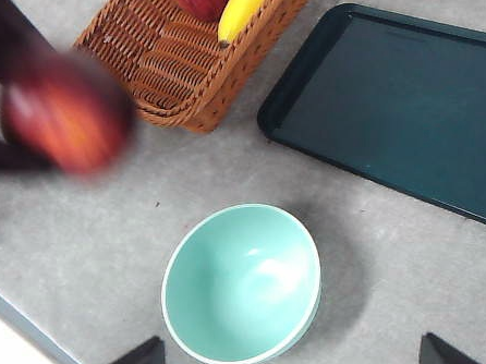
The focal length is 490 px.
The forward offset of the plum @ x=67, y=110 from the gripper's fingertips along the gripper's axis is 9 centimetres.
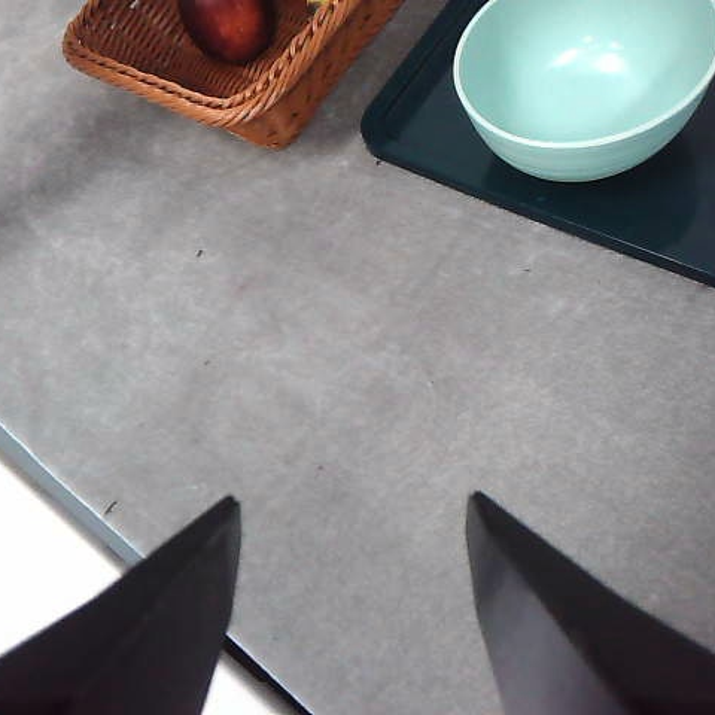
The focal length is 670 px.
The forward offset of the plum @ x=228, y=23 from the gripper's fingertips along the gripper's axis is 37 centimetres.
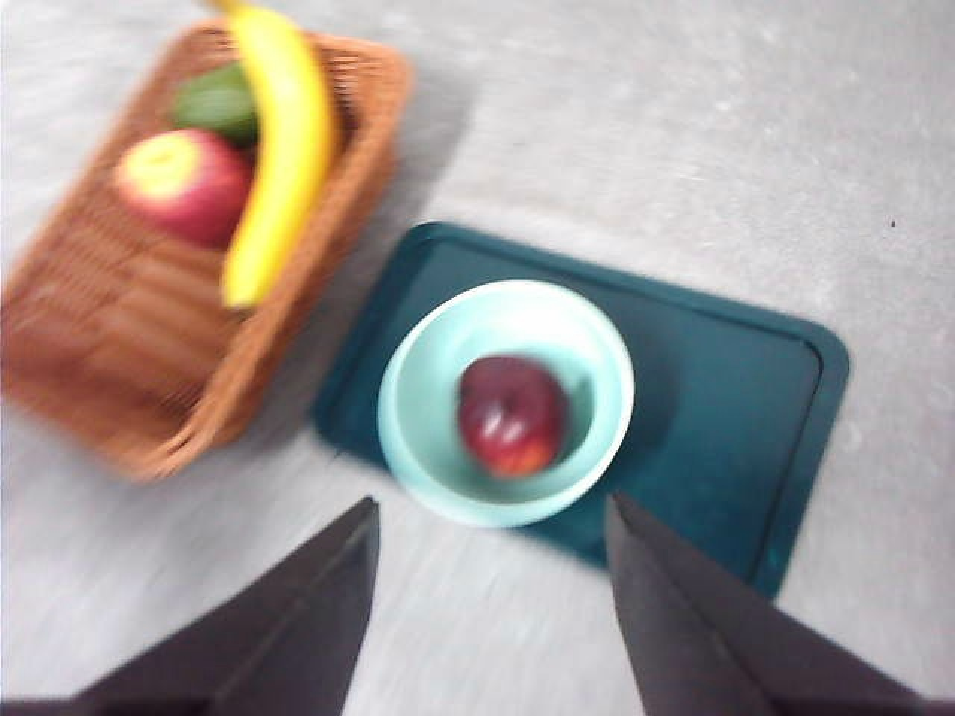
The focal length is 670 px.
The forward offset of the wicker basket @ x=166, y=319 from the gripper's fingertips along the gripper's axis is 32 centimetres.
